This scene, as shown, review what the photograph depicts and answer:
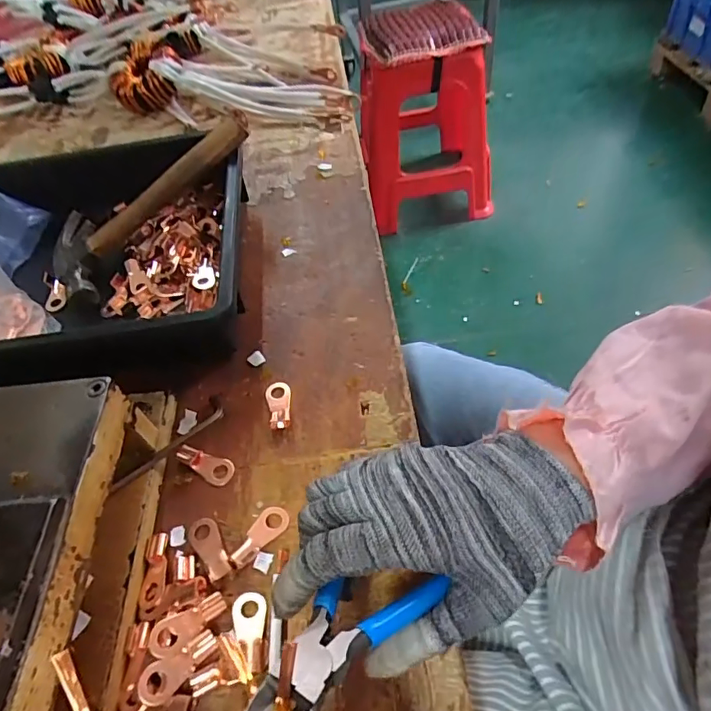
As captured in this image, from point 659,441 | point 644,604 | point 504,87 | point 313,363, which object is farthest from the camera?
point 504,87

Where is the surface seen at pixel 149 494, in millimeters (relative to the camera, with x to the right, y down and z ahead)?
(-134, 90, 320)

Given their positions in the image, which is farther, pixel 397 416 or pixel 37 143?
pixel 37 143

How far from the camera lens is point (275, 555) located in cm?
30.2

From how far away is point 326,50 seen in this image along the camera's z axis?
0.709 meters

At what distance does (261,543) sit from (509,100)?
5.317 feet

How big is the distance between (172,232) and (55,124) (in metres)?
0.366

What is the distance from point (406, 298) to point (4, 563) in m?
1.161

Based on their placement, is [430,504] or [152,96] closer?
[430,504]

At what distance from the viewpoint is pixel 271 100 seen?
24.07 inches

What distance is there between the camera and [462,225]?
4.609 feet

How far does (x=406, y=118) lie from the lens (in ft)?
4.753

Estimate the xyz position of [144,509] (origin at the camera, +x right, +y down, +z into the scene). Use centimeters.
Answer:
(-13.4, 9.8, 31.3)

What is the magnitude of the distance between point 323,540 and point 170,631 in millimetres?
126

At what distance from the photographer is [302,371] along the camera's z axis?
1.252 ft

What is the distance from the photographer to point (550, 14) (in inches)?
64.72

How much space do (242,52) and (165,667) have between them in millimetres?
753

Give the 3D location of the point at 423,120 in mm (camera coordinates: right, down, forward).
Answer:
(205, -703, 1477)

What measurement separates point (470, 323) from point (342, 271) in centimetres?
84.1

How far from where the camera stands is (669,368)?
0.285 m

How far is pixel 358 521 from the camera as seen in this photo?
0.739 ft

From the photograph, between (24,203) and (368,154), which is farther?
(368,154)

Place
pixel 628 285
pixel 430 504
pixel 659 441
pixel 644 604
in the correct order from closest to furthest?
pixel 430 504
pixel 659 441
pixel 644 604
pixel 628 285
